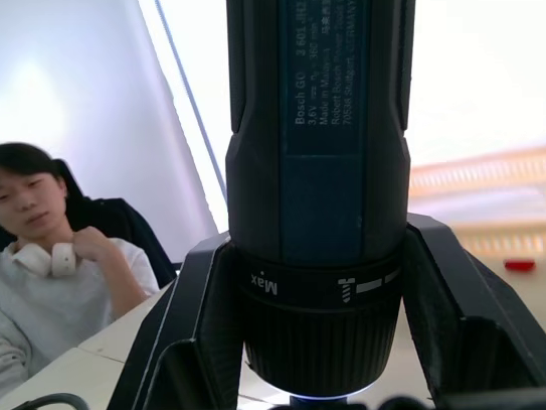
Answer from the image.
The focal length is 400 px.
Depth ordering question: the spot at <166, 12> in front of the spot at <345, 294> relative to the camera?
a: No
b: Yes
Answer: a
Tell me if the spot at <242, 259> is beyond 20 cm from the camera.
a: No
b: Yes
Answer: a
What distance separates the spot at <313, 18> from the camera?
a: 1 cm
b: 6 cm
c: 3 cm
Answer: b
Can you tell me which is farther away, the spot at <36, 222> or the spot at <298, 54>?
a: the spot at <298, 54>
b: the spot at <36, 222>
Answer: b
